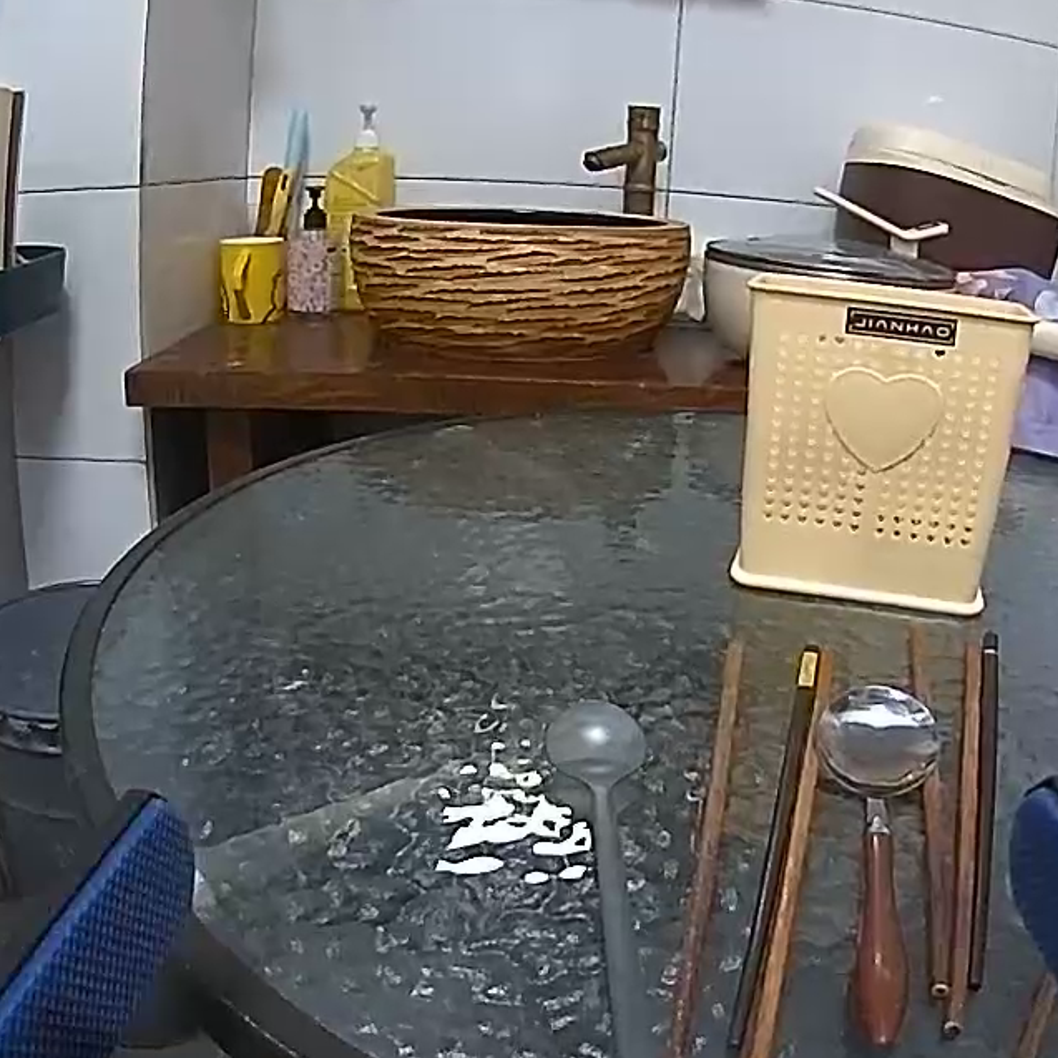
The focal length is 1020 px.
the cream perforated utensil holder at pixel <877, 394> width (real) = 13 centimeters.
the woven basin at pixel <454, 281> maximum length = 35 centimeters.
width across the woven basin at pixel <454, 281> = 15 centimeters.
larger camera distance the small shiny spoon at pixel <592, 739> or the cream perforated utensil holder at pixel <877, 394> = The cream perforated utensil holder.
